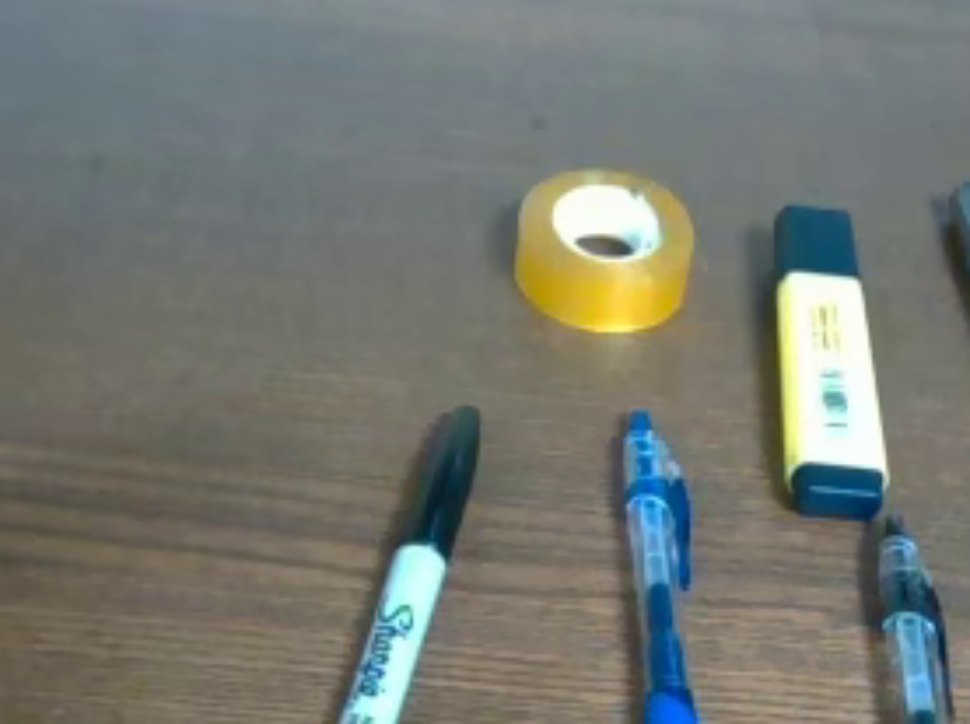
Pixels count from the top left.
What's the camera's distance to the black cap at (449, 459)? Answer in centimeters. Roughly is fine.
28 cm.
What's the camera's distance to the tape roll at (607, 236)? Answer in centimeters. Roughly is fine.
35 cm.
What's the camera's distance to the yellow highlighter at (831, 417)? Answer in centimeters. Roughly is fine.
30 cm.
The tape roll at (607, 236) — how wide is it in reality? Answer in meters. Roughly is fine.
0.05 m.
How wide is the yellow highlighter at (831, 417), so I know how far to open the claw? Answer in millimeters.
25 mm.
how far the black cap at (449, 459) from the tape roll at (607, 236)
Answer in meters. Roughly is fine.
0.11 m.
